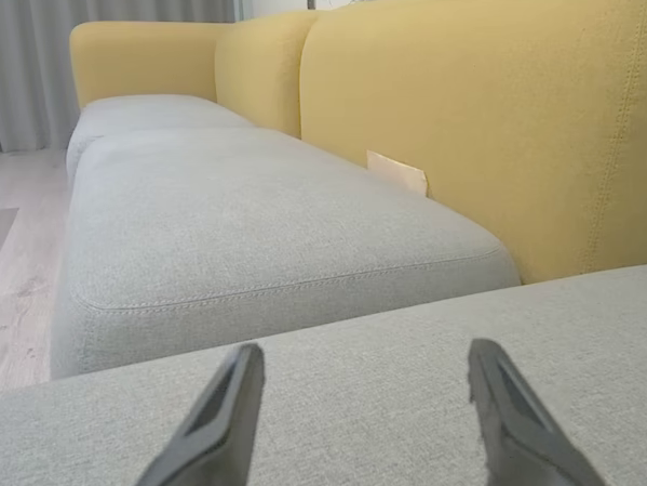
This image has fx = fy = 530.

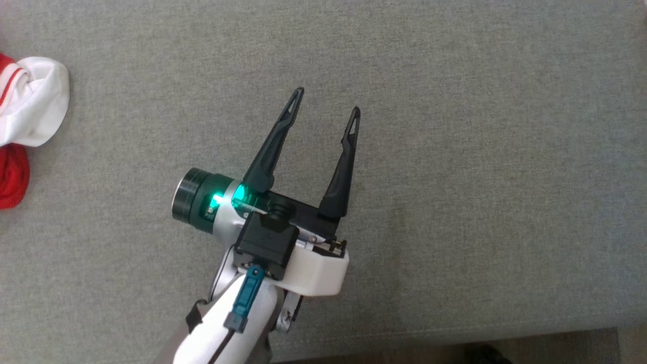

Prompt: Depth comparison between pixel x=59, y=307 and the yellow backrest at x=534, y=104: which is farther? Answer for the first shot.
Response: yellow backrest at x=534, y=104

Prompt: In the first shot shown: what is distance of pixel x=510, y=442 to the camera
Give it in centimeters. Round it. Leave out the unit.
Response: 7

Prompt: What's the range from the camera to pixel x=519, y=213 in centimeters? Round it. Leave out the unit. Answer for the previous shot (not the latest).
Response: 74

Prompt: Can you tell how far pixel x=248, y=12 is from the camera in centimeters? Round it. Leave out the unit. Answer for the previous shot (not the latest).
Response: 319

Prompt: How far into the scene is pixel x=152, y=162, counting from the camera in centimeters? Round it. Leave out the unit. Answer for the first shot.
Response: 103

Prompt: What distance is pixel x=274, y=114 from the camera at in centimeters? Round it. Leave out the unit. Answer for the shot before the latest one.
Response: 175

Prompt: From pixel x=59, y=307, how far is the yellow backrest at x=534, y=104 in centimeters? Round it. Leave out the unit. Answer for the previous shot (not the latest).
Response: 63

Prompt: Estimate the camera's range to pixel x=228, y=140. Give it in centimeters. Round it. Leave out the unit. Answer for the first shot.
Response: 125

